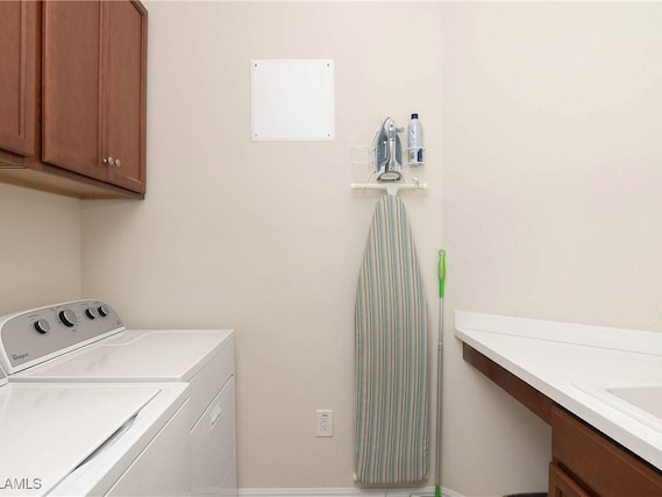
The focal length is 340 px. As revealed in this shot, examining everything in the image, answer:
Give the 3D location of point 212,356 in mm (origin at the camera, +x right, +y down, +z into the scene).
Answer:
(-458, 418, 1329)

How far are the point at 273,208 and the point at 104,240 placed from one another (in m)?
0.87

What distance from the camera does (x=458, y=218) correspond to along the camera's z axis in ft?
5.47

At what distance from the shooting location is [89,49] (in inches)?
49.7

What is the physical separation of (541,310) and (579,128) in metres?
0.74

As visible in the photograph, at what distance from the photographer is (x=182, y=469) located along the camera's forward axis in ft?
3.15

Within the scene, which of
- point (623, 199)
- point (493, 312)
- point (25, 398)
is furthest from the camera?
point (493, 312)

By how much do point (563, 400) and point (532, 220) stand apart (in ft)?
2.63

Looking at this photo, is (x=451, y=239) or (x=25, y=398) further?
(x=451, y=239)

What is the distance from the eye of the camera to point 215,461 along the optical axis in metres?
1.31

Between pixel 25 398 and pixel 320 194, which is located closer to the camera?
pixel 25 398

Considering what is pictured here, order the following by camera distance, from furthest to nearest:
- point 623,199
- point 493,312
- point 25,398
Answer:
point 493,312 > point 623,199 > point 25,398

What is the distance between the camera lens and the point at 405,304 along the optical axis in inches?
65.3

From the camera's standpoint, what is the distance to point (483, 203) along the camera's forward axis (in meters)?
1.58

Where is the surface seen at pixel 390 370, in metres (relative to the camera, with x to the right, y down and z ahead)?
(0.28, 0.58, 1.64)

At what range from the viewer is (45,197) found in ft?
4.99

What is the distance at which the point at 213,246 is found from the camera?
174 cm

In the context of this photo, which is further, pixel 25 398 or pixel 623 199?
pixel 623 199

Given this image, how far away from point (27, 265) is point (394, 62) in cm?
189

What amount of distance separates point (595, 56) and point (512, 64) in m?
0.30

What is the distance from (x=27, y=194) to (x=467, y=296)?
1.97m

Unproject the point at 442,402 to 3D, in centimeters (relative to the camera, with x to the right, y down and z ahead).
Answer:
(56, 76, 170)

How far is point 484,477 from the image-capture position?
1636 millimetres
